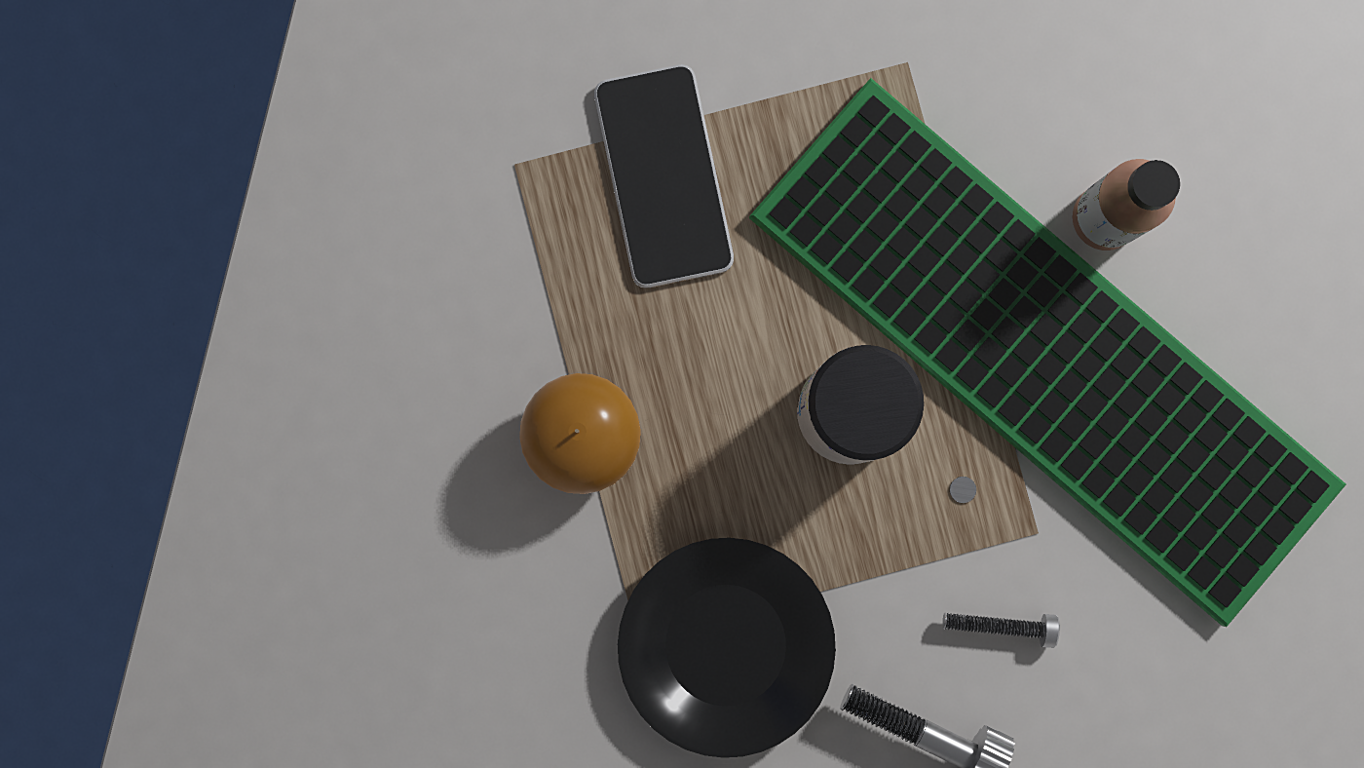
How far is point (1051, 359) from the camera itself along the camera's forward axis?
1.215 metres

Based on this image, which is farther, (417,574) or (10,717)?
(10,717)

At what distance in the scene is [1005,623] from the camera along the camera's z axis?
1204 millimetres

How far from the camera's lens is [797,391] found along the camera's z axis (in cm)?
122.9

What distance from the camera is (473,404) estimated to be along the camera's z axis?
48.38 inches

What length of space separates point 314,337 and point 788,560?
0.366m

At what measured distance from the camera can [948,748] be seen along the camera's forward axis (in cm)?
118.1

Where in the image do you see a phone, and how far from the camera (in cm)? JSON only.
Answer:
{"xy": [663, 176], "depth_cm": 123.1}

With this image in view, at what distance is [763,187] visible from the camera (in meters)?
1.239

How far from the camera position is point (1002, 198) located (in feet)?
4.021

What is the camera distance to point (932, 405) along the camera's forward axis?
4.033 feet

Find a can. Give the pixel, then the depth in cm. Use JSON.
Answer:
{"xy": [860, 405], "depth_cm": 111.9}

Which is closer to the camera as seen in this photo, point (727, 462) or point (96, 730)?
point (727, 462)

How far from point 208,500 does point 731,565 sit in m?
0.366

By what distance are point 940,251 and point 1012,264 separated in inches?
2.02

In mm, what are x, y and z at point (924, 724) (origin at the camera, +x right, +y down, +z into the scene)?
(163, 230, 1185)

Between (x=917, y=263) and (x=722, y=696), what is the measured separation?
0.328 meters

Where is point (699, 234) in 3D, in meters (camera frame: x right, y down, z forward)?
(0.012, -0.105, 1.228)
